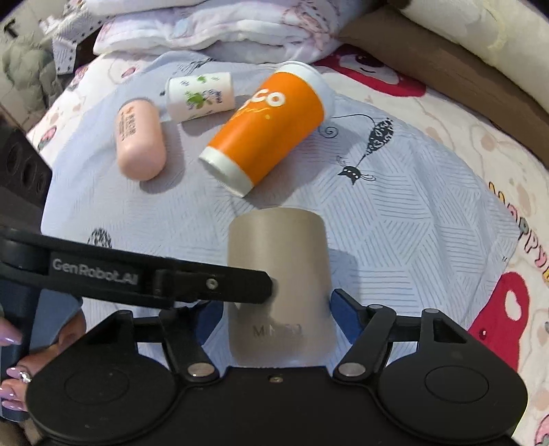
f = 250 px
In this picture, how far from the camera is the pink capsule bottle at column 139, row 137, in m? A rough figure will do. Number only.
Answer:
0.24
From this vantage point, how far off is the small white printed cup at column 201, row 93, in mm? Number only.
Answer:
268
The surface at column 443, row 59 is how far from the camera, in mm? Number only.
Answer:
262
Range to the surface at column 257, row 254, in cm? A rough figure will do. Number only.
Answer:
13
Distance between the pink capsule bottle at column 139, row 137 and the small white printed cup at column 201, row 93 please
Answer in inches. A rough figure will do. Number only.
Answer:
4
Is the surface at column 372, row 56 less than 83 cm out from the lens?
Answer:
Yep.
